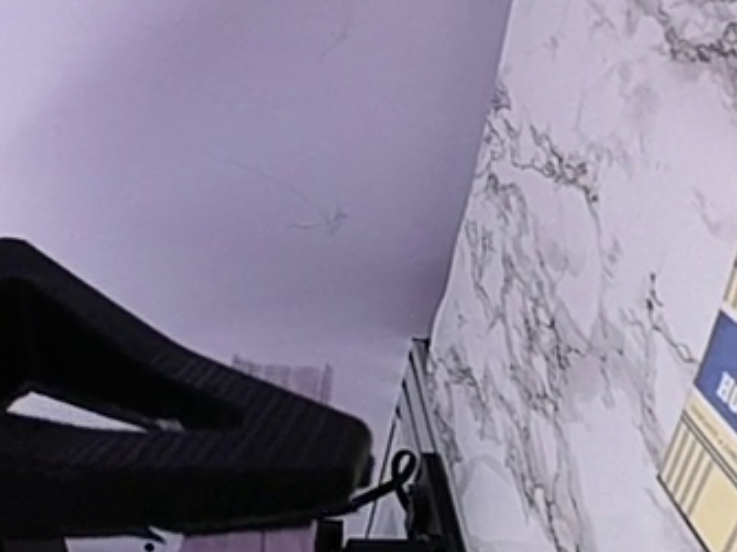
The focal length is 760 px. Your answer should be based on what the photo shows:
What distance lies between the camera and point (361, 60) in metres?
0.509

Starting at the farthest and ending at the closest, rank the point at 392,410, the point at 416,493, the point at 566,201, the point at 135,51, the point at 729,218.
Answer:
1. the point at 392,410
2. the point at 416,493
3. the point at 135,51
4. the point at 566,201
5. the point at 729,218

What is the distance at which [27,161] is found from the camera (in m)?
0.519

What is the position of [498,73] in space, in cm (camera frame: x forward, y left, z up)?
(47.5, -8.4, 13.1)

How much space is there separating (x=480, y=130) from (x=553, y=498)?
297 millimetres

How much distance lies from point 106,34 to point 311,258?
228 mm

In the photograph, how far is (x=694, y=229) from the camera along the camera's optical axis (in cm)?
24.3

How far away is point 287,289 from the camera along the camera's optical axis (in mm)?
596

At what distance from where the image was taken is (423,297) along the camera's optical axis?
612mm

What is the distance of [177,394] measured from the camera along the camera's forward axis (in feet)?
0.319

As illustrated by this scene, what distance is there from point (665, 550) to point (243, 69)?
1.330 feet

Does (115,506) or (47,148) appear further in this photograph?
(47,148)

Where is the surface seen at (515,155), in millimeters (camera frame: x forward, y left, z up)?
(430, -85, 70)

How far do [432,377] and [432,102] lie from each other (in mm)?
202

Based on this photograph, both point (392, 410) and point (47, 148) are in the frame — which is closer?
point (47, 148)

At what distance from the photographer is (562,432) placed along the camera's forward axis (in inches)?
13.03

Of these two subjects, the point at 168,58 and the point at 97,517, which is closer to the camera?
the point at 97,517

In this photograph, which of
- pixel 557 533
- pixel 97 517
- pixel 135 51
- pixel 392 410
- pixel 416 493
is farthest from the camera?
pixel 392 410

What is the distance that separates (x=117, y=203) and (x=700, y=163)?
428 millimetres

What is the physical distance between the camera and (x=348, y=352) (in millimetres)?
633

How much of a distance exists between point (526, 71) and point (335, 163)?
175 millimetres

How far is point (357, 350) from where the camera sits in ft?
2.075

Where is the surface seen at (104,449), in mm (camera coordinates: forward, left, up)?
(77, 29, -19)
